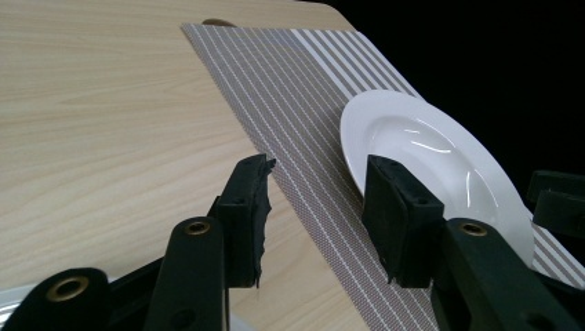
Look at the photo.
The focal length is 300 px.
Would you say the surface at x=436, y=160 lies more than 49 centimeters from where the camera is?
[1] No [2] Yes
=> [1]
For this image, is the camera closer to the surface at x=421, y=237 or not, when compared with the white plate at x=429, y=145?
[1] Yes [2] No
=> [1]
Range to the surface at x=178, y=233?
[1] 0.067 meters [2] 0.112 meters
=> [1]
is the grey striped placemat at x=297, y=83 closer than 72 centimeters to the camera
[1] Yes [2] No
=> [1]
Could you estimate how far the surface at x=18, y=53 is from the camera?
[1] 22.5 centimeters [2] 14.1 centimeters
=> [1]
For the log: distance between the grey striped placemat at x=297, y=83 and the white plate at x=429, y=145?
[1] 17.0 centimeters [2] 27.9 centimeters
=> [1]
